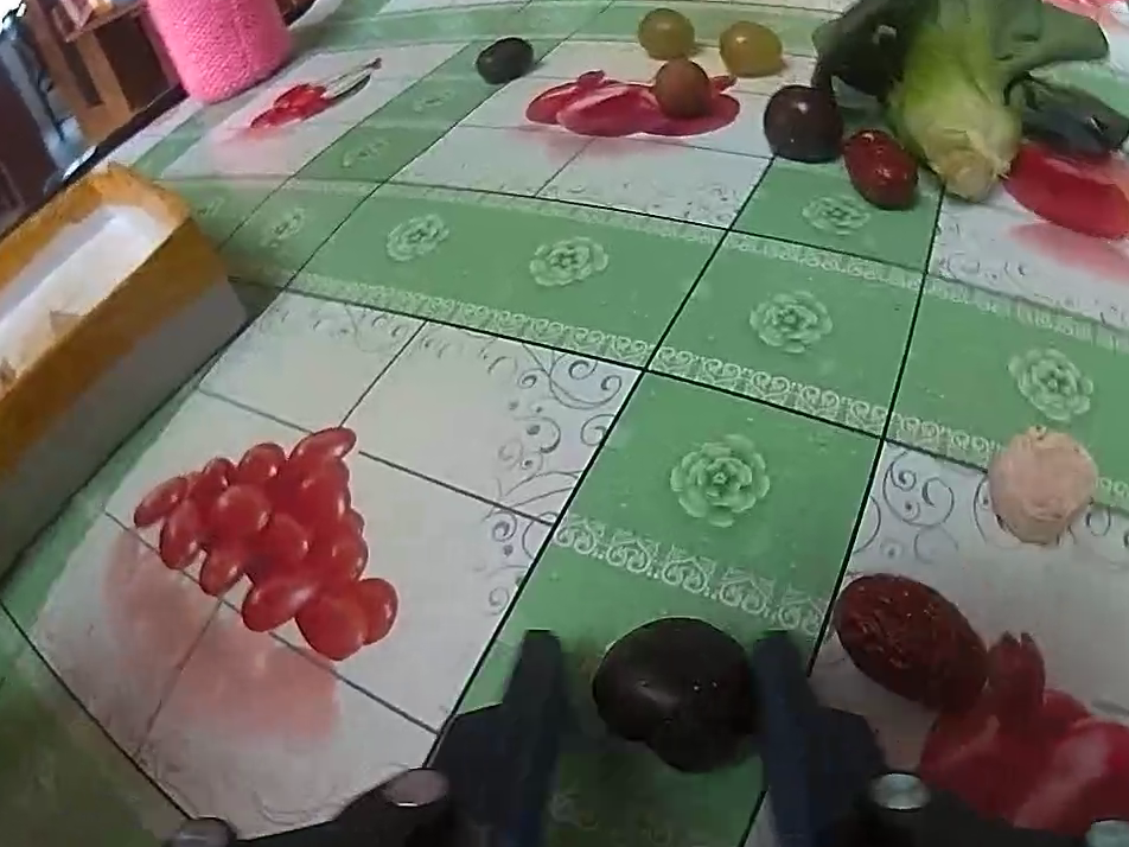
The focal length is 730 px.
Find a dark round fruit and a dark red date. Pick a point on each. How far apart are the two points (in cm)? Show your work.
Dark round fruit: pixel (676, 707), depth ≈ 10.8 cm
Dark red date: pixel (911, 642), depth ≈ 11.4 cm
Gap across the image ≈ 4.0 cm
Depth gap = 11.4 - 10.8 = 0.6 cm
Straight-line distance = sqrt(gap across the image^2 + depth gap^2) = sqrt(4.0^2 + 0.6^2) = 4.0 cm
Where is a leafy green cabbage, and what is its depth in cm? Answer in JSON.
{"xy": [958, 70], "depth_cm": 19.1}
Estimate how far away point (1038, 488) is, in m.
0.129
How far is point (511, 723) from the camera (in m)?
0.096
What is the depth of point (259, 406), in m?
0.185
